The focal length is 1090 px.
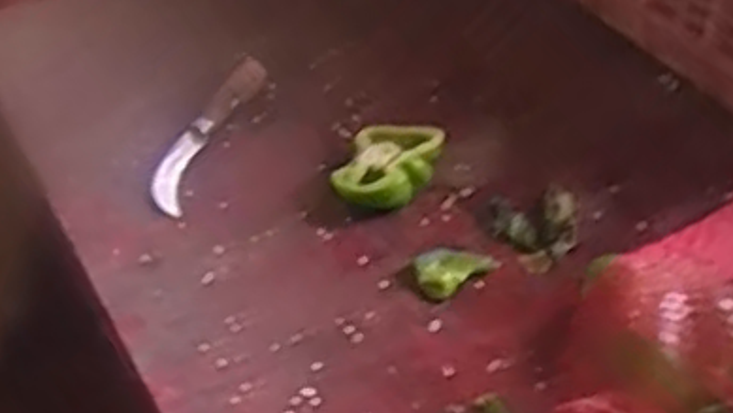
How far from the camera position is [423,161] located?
837 millimetres

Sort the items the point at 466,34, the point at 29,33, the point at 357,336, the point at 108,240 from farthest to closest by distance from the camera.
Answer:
the point at 29,33 > the point at 466,34 > the point at 108,240 > the point at 357,336

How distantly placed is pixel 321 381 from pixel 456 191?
0.739 ft

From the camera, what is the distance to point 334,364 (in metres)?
0.715

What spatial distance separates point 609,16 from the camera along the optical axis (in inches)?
41.12

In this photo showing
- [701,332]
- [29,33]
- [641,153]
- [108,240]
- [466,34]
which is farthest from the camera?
[29,33]

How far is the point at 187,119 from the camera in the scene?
0.935 m

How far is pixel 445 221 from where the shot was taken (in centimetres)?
83.6

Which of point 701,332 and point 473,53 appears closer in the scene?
point 701,332

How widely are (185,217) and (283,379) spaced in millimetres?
192

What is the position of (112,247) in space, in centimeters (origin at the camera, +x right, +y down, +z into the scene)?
(-19.3, 3.2, 81.3)

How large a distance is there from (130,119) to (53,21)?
34.4 centimetres

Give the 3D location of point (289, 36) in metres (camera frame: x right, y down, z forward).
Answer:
(-0.075, -0.165, 1.056)

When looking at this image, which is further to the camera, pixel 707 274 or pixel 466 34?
pixel 466 34

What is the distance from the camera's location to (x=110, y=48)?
110.2 centimetres

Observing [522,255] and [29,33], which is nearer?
[522,255]

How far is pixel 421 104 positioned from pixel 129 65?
0.956 ft

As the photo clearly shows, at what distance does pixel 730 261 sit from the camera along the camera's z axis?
0.530 metres

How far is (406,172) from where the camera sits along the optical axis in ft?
2.703

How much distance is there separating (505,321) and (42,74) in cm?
60.5

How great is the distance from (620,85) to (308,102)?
28.0 cm

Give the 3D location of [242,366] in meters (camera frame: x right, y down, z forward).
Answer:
(-0.081, 0.103, 0.709)

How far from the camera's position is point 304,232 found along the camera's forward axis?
2.710 ft
